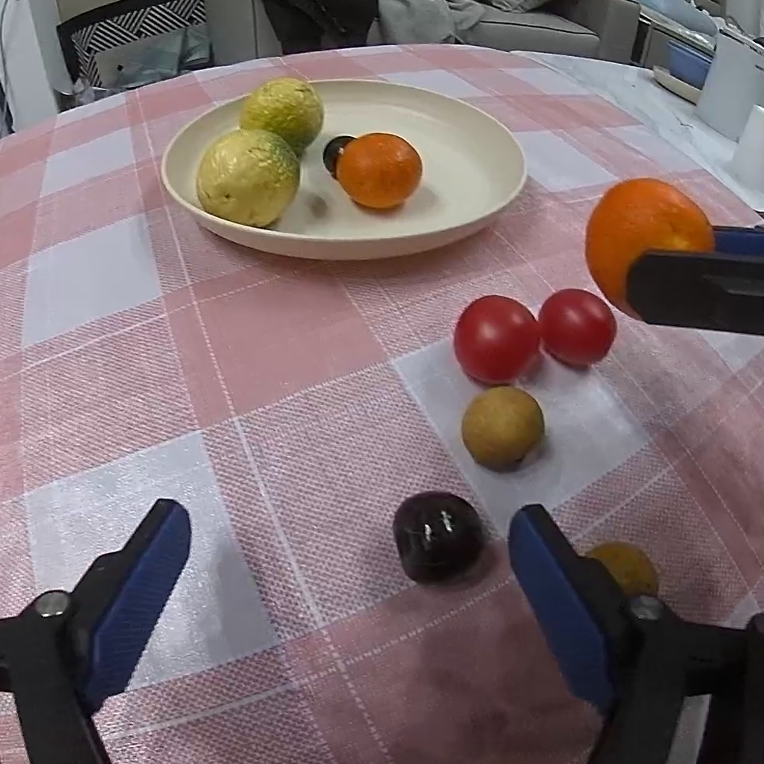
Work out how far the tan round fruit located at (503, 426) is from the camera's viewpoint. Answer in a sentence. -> It's about 5.6 inches away.
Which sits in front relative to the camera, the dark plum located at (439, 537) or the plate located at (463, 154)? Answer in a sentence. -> I'd say the dark plum.
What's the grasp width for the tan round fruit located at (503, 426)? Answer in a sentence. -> My estimate is 1.1 inches.
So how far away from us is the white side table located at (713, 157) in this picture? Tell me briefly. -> Approximately 22.6 inches.
